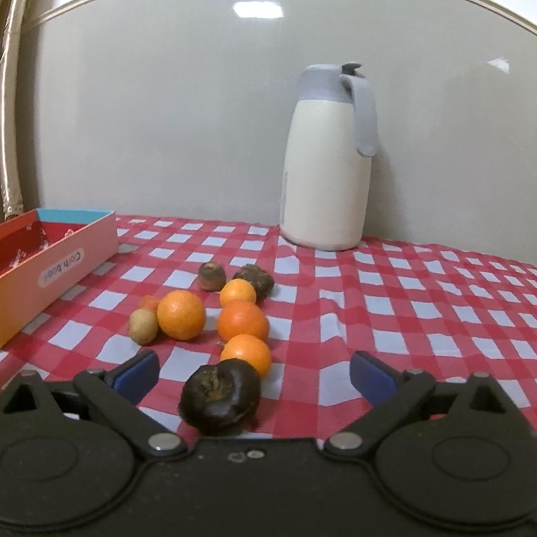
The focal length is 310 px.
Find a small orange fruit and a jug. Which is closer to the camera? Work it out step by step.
Small orange fruit: pixel (239, 317), depth: about 21.7 cm
Jug: pixel (333, 136), depth: about 35.6 cm
Compare the depths: 21.7 < 35.6
Closer to the camera: small orange fruit
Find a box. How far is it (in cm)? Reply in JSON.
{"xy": [12, 271], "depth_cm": 20.5}
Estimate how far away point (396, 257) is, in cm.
41.9
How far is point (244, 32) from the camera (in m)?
0.418
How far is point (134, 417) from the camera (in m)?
0.064
